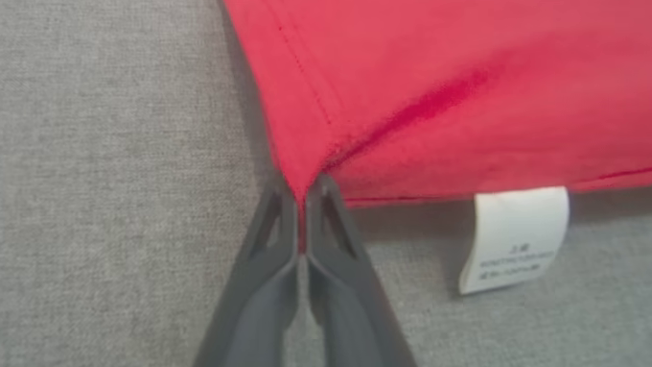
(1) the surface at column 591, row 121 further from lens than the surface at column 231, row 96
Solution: No
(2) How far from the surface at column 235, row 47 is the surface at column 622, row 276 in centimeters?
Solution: 14.9 centimeters
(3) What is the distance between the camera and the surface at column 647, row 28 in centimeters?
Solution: 17.8 centimeters
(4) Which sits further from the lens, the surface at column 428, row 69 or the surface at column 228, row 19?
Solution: The surface at column 228, row 19
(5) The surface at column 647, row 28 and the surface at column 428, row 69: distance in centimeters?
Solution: 10.4 centimeters
